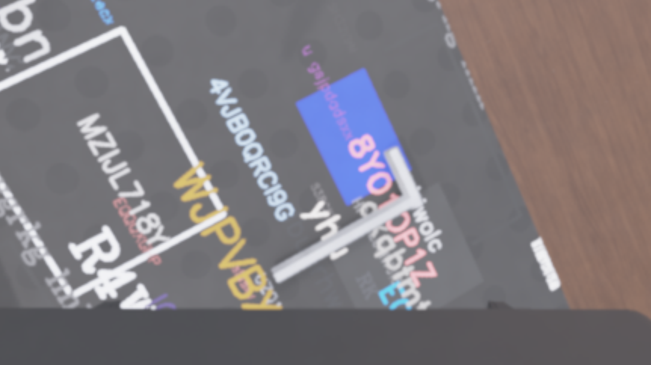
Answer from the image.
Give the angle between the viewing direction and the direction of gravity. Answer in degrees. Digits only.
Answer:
15
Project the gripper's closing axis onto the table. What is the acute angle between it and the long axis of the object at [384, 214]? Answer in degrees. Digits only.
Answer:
26
